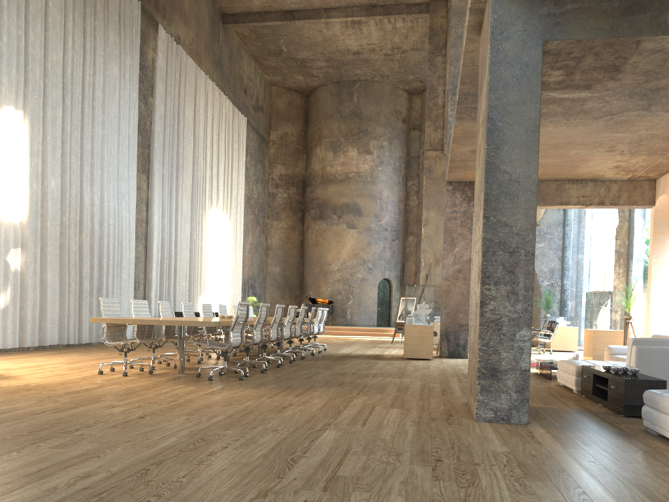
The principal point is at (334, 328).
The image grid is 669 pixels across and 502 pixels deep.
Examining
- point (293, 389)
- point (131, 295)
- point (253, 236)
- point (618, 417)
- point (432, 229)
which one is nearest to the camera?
point (618, 417)

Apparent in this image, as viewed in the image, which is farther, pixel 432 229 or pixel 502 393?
pixel 432 229

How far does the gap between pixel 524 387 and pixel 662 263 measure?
349 inches

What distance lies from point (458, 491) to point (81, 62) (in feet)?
42.2

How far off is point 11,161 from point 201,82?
9.75m

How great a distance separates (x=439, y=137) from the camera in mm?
19415

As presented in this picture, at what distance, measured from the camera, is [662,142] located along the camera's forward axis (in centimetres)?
938

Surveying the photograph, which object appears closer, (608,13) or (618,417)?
(608,13)

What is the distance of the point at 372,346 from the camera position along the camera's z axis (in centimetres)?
1649

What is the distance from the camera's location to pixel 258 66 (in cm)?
2502

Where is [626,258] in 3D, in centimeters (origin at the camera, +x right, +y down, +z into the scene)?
(807, -194, 1588)

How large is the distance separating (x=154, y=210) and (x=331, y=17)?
999 centimetres

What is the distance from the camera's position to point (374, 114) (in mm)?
26286

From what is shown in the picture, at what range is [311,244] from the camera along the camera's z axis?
90.1ft

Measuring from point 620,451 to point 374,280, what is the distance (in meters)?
22.8

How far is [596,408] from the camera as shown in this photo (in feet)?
19.5

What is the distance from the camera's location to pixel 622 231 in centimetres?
1599

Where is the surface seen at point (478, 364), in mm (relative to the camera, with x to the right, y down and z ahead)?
(1254, 311, 5000)

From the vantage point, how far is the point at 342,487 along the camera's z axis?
299cm

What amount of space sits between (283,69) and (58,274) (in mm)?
17249

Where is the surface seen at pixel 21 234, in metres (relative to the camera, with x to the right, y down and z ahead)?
(-5.88, -1.76, 10.78)

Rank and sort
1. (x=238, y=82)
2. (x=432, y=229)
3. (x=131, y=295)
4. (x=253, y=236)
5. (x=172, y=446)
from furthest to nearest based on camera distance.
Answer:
(x=253, y=236), (x=238, y=82), (x=432, y=229), (x=131, y=295), (x=172, y=446)

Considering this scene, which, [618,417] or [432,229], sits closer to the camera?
[618,417]
